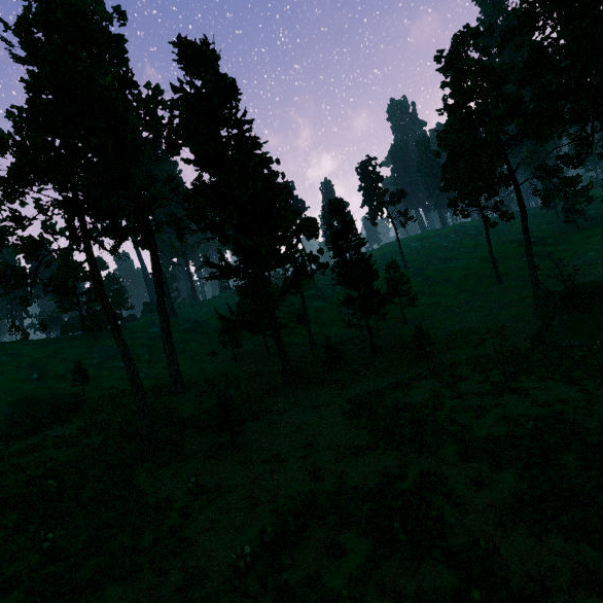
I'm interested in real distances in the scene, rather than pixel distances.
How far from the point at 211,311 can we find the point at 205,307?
363 cm

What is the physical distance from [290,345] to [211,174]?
25.2 metres

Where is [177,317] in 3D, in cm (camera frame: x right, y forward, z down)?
(-2502, 6562, 316)

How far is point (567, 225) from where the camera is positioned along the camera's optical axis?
2587 inches

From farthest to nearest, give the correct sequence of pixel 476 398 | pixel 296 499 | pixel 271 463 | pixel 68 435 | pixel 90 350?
pixel 90 350 > pixel 68 435 > pixel 476 398 > pixel 271 463 > pixel 296 499

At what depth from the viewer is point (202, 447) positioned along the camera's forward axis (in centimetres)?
2037

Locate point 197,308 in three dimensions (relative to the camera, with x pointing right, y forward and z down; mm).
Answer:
(-23606, 73489, 1456)

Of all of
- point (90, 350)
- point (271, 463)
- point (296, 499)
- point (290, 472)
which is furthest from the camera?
point (90, 350)

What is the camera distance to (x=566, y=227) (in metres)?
64.6

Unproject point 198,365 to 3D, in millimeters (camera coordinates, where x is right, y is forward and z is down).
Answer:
(-13723, 43404, 8457)

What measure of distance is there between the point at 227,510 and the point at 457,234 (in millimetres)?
79805

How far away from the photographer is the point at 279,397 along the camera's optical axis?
2821cm

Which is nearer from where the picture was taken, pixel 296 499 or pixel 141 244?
pixel 296 499

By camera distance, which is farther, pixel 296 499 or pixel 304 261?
pixel 304 261

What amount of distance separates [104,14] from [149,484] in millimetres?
36087

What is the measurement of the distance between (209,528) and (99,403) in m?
23.1

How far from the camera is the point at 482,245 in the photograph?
69339 mm

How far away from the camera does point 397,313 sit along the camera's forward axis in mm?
52253

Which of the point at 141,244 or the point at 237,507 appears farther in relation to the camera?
the point at 141,244

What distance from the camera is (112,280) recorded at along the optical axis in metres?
73.5

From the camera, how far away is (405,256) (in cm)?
7693

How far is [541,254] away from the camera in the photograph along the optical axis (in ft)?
181

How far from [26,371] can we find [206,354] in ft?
71.1
